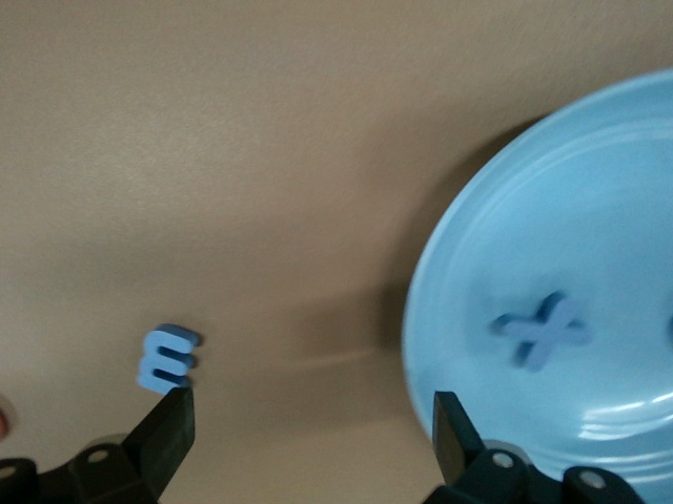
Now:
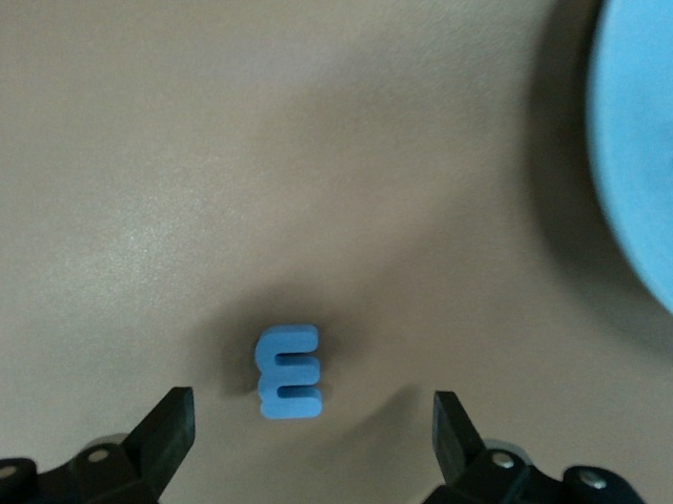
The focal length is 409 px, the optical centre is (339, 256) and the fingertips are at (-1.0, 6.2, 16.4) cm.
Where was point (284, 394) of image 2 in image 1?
[157, 374]
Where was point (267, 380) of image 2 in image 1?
[147, 360]
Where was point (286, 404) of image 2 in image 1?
[155, 382]
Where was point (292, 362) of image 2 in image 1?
[169, 356]
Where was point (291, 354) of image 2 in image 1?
[169, 350]
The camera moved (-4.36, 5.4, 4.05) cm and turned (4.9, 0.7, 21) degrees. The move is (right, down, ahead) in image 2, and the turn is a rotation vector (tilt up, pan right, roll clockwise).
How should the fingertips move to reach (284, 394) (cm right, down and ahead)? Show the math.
In image 1: (157, 374)
Lens distortion: small
Without the rotation = (157, 374) rotated by (-4.9, -0.7, -21) degrees = (208, 474)
Disparity in y = 474 − 394 = 80 px
Pixels from centre = 474 − 256 = 218 px
Depth = (focal length × move down − pixels from centre × move ahead) / disparity = (409 × 5.4 − 218 × 4.05) / 80 = (2208.6 − 882.9) / 80 = 1325.7 / 80 = 16.6 cm
Right of the camera = (x − centre x) × depth / focal length = (284 − 339) × 16.6 / 409 = -2.2 cm
Down from the camera = (y − centre y) × depth / focal length = (394 − 256) × 16.6 / 409 = 5.6 cm
From the fingertips = (right, down, depth) − fingertips = (-2.2, 5.6, 16.6) − (-1.0, 6.2, 16.4) = (-1.2, -0.6, 0.2) cm
Between the fingers? yes
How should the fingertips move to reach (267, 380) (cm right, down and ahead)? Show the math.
In image 1: (147, 360)
Lens distortion: small
Without the rotation = (147, 360) rotated by (-4.9, -0.7, -21) degrees = (193, 464)
Disparity in y = 464 − 380 = 84 px
Pixels from centre = 464 − 256 = 208 px
Depth = (focal length × move down − pixels from centre × move ahead) / disparity = (409 × 5.4 − 208 × 4.05) / 84 = (2208.6 − 842.4) / 84 = 1366.2 / 84 = 16.3 cm
Right of the camera = (x − centre x) × depth / focal length = (267 − 339) × 16.3 / 409 = -2.9 cm
Down from the camera = (y − centre y) × depth / focal length = (380 − 256) × 16.3 / 409 = 4.9 cm
From the fingertips = (right, down, depth) − fingertips = (-2.9, 4.9, 16.3) − (-1.0, 6.2, 16.4) = (-1.9, -1.3, -0.1) cm
Between the fingers? maybe
